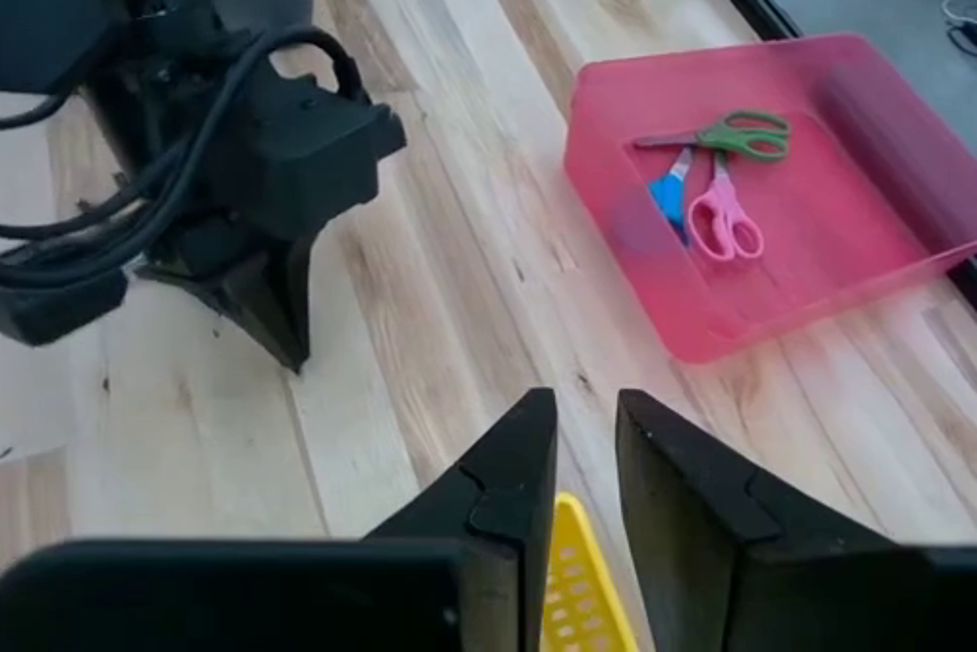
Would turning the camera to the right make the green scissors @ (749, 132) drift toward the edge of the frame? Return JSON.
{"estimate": "no"}
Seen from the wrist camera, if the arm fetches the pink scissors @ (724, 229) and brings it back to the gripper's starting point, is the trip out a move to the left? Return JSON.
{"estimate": "no"}
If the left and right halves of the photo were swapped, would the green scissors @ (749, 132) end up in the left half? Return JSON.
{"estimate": "yes"}
